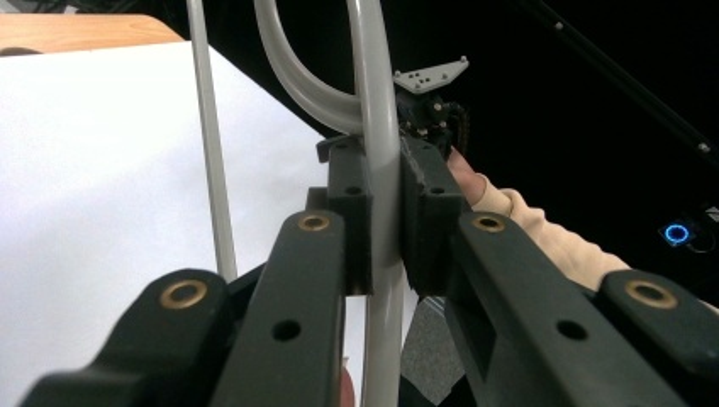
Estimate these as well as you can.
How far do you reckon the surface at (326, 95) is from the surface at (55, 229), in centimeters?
about 27.7 cm
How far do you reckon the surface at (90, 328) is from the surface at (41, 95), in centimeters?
about 25.4 cm
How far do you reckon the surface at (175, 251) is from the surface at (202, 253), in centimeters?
about 2.3 cm
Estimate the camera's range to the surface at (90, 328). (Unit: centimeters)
about 24.9 cm
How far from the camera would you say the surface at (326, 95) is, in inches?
about 4.9 in
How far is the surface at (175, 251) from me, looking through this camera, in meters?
about 0.323 m
